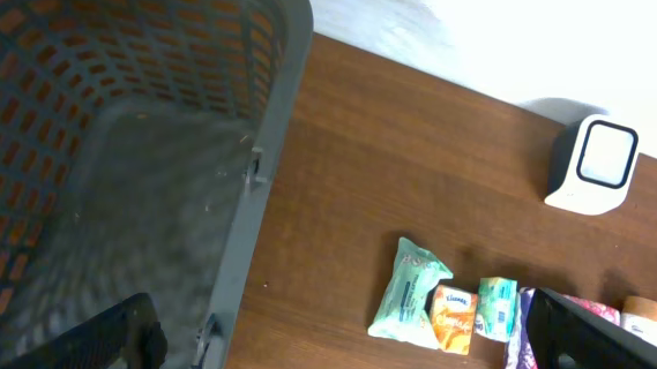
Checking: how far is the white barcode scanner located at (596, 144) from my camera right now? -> The camera is 19.7 in from the white barcode scanner located at (596, 144).
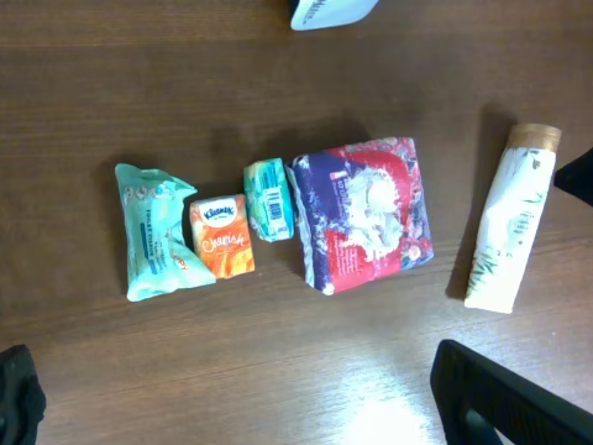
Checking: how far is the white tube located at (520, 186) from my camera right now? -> The camera is 17.2 in from the white tube located at (520, 186).
